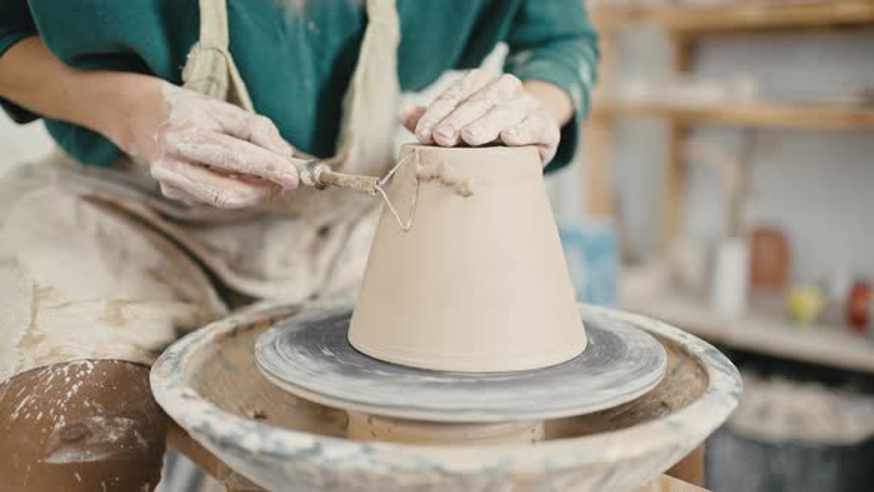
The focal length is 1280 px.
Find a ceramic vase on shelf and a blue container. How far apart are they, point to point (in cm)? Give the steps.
Ceramic vase on shelf: at (731, 277), depth ≈ 225.2 cm
Blue container: at (591, 258), depth ≈ 214.3 cm
Difference in the image plane ≈ 26.1 cm
Depth difference = 225.2 − 214.3 = 10.9 cm
Straight-line distance = √(difference in the image plane² + depth difference²) = √(26.1² + 10.9²) = 28.3 cm
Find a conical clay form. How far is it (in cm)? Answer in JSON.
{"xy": [468, 267], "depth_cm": 89.8}
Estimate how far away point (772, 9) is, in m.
2.14
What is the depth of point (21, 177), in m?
1.17
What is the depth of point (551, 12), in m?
1.27
